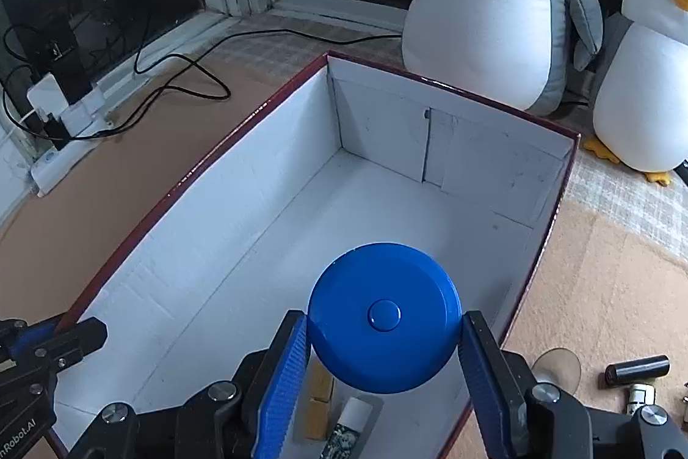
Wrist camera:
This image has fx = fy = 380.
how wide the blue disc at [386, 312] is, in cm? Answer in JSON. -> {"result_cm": 4.8}
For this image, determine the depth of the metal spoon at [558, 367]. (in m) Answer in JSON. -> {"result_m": 0.214}
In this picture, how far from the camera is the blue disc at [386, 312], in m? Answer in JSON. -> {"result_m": 0.115}
